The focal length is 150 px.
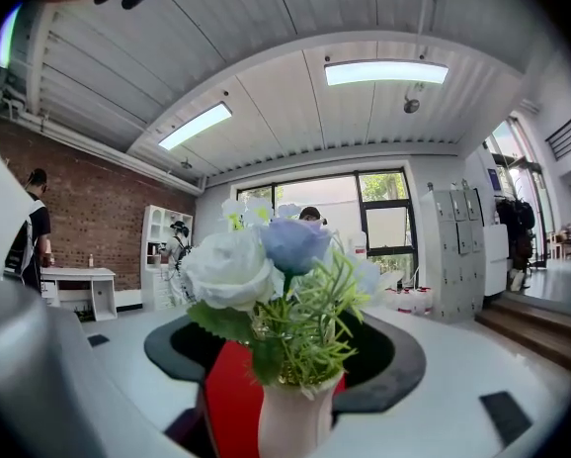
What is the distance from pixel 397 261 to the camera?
2.33m

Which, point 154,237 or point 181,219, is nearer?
point 154,237

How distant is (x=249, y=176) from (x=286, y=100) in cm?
183.3

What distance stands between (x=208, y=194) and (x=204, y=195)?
0.14 m

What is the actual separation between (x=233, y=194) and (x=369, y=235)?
118.20 inches

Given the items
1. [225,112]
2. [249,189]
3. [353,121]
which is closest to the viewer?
[225,112]

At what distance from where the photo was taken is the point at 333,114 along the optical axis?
1.72 metres

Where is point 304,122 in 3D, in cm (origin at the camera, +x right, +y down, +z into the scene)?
(28.8, -153.8, 189.0)

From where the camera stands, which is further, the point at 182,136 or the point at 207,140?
the point at 207,140

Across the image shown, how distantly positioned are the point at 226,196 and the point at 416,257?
13.164ft

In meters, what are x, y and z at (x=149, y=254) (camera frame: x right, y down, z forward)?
(-2.480, 0.472, 2.135)

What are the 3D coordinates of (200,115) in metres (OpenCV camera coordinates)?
(-0.926, -1.254, 1.266)

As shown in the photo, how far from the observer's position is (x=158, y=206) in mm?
2538

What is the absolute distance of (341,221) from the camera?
2.70 metres

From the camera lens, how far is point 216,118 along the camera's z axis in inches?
53.19

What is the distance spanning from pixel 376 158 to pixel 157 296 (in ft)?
14.56

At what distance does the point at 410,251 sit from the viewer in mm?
2225

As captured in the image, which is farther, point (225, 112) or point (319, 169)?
point (319, 169)

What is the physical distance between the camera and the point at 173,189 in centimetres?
288.5

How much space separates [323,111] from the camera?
1.68 m

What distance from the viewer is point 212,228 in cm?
325.9

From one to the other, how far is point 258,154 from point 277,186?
2.625ft

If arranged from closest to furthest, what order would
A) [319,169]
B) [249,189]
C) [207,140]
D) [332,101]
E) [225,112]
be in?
[225,112], [332,101], [207,140], [319,169], [249,189]
